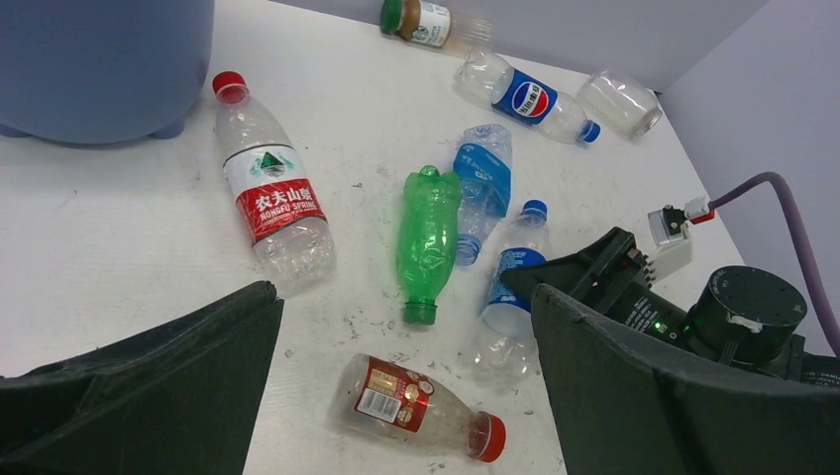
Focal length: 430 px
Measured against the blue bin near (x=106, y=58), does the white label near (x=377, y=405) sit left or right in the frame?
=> right
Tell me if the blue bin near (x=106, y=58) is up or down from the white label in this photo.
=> up
